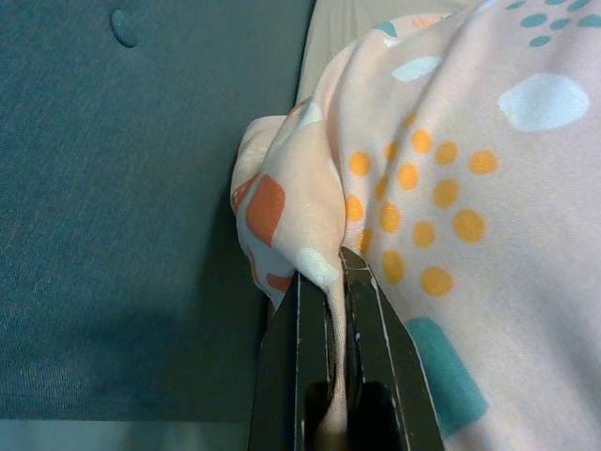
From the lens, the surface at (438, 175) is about 103 mm away.
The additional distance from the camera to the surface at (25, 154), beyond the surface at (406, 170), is 63 mm.
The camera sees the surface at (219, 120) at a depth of 323 mm.
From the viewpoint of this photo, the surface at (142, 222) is 236 mm away.
